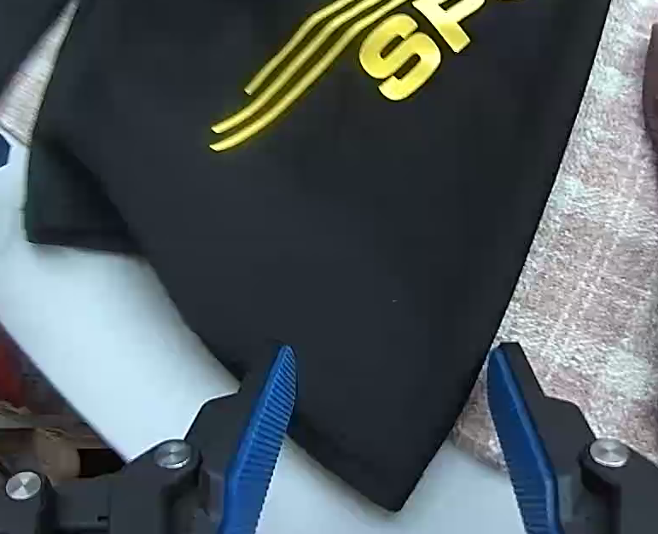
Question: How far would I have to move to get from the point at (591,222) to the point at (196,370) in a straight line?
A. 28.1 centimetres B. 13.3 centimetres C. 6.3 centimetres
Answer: B

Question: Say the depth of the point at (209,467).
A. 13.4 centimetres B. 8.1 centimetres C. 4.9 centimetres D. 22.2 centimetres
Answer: B

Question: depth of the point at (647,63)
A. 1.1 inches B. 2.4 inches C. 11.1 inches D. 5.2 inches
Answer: D

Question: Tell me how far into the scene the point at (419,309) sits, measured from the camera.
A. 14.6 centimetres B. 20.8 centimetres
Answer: A

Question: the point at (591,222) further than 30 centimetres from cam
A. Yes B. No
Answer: B

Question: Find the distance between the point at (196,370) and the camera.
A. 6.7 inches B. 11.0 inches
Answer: A

